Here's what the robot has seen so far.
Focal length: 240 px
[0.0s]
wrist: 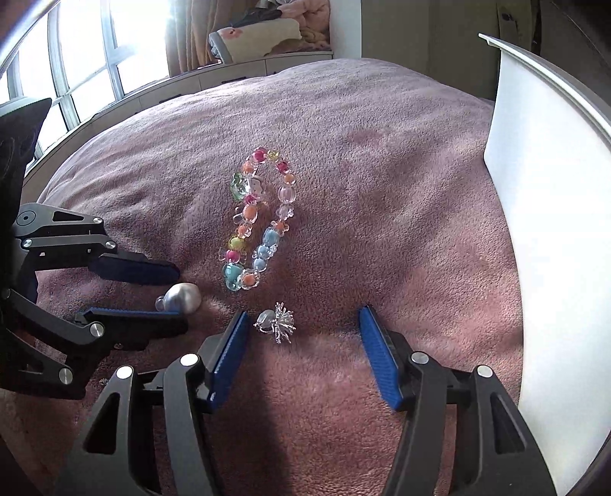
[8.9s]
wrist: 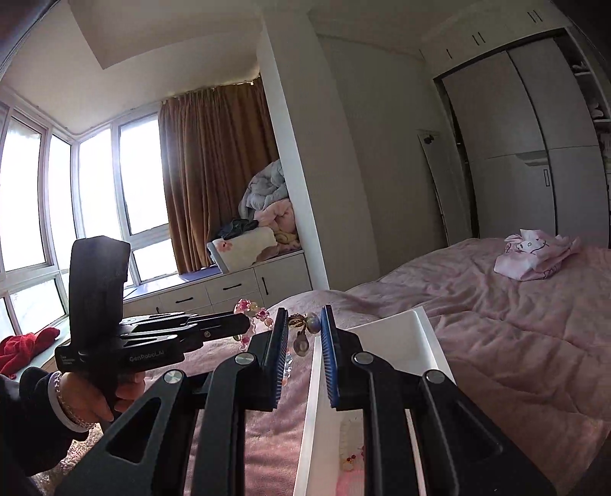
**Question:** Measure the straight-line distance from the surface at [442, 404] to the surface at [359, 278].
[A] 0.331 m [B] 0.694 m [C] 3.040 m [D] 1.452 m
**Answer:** D

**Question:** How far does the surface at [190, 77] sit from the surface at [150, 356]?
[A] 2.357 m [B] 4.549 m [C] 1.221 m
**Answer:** A

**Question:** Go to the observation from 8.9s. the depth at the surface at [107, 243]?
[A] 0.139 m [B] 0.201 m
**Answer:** A

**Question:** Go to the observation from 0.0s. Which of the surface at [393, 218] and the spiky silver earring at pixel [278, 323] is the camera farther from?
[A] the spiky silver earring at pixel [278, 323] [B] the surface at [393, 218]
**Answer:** B

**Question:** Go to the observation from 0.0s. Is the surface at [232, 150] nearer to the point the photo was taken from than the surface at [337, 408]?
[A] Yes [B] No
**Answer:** B

